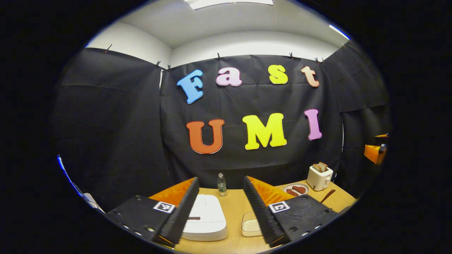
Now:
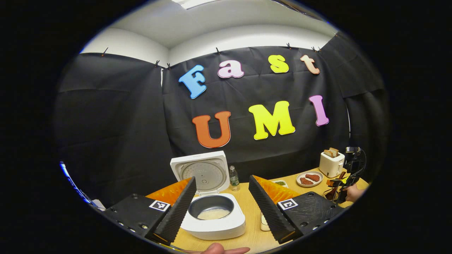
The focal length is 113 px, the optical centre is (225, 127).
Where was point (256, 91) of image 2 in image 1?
[252, 101]
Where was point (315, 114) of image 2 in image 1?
[309, 128]
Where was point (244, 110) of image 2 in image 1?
[237, 120]
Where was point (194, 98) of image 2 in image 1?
[190, 103]
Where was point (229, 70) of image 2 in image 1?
[228, 78]
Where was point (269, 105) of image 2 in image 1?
[263, 116]
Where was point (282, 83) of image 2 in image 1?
[279, 95]
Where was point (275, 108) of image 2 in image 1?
[269, 119]
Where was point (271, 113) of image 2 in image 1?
[264, 125]
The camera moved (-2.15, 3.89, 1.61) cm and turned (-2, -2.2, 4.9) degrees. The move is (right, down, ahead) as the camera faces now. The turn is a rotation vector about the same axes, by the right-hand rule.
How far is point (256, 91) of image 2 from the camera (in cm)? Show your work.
In image 1: (252, 101)
Lens distortion: too large to triangulate
Depth by eye ≈ 81.1 cm
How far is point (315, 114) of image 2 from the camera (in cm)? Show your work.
In image 1: (309, 128)
Lens distortion: too large to triangulate
Depth by eye ≈ 68.6 cm
